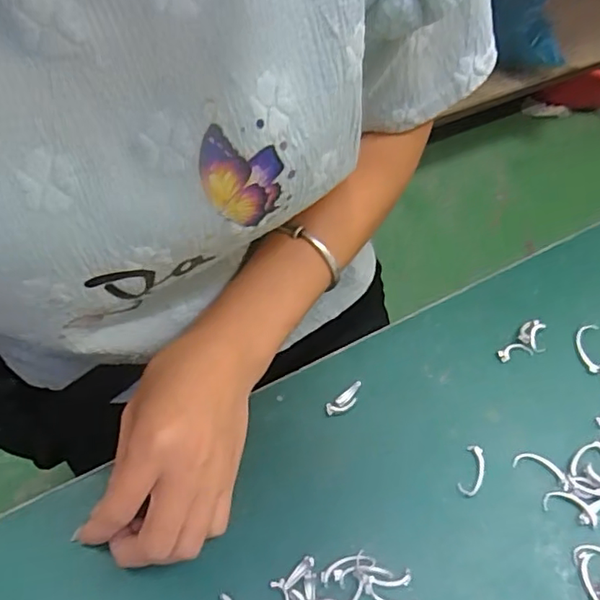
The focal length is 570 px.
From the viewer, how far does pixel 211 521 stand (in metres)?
0.291

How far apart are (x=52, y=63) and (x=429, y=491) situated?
28.3cm

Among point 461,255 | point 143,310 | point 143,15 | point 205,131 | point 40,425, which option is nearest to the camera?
point 143,15

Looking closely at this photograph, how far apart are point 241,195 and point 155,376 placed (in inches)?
4.38

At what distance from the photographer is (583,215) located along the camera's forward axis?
4.568 feet

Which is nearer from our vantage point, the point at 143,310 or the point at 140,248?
the point at 140,248

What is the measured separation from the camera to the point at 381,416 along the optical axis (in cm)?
35.0

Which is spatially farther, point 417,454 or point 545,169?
point 545,169

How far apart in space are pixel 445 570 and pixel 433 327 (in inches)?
5.77

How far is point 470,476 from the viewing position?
33.3cm

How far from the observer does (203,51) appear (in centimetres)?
22.1

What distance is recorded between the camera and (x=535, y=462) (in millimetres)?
341

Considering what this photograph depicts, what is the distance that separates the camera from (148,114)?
0.746ft

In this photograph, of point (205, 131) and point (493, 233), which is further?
point (493, 233)

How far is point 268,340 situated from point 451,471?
13.3 cm

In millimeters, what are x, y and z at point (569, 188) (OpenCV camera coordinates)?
(696, -288, 1469)

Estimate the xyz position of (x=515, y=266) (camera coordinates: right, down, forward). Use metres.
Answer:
(0.155, -0.024, 0.408)

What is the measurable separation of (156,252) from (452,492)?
214 mm

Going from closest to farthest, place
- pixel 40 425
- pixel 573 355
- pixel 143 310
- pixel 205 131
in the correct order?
pixel 205 131 < pixel 143 310 < pixel 573 355 < pixel 40 425

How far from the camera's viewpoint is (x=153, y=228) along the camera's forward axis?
0.247 meters

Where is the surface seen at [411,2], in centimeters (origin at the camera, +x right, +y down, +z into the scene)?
(5.1, -13.7, 26.1)

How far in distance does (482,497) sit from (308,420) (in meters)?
0.110

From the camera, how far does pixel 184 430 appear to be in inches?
10.95
